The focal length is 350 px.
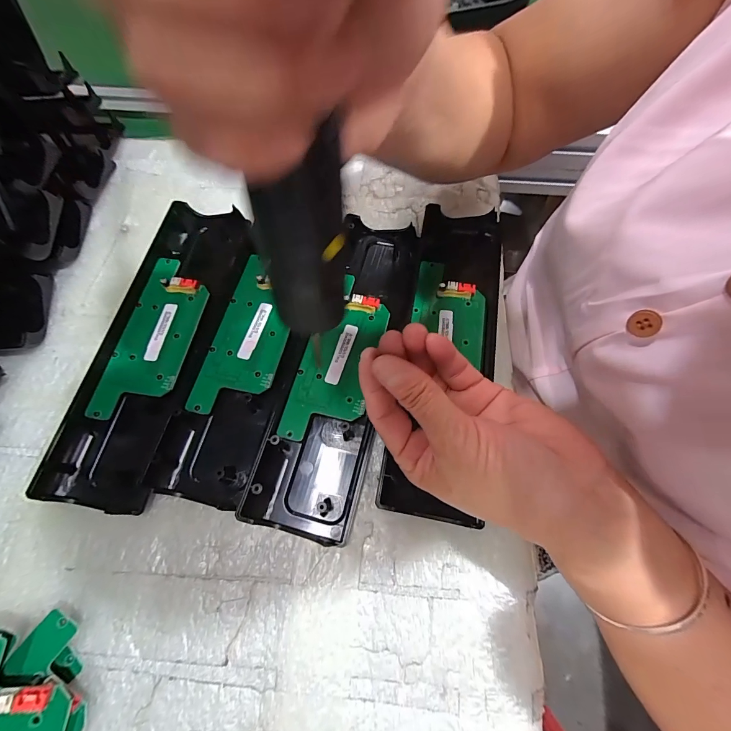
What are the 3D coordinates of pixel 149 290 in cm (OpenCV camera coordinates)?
(-17.3, -6.0, 27.6)

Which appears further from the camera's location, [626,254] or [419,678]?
[419,678]

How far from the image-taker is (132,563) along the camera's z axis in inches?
8.53

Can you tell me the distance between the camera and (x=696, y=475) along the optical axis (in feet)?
0.453

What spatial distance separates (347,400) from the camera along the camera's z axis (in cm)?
24.4

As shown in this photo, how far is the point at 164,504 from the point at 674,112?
0.336 metres

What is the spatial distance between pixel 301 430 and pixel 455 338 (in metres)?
0.131

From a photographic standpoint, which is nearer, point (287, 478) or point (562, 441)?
point (562, 441)

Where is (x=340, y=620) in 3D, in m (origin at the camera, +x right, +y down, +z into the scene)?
(-0.014, 0.151, 0.204)

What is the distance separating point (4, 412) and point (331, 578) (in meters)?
0.266

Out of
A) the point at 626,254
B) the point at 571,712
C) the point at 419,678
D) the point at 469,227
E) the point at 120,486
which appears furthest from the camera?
the point at 571,712

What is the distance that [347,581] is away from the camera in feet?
0.693

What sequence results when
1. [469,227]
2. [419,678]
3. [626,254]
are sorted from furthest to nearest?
[469,227]
[419,678]
[626,254]

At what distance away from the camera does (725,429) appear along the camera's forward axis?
4.97 inches

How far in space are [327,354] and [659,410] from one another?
0.190 meters

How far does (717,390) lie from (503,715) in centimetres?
19.5

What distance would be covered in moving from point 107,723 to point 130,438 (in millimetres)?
155

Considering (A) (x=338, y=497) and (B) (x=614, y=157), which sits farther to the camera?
(A) (x=338, y=497)

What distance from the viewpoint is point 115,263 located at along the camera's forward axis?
0.298m

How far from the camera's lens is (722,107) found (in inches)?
5.14

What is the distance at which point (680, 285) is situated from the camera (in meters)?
0.128

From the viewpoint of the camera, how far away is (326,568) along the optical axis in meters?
0.213

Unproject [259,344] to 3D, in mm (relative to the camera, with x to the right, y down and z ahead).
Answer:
(-81, -16, 262)
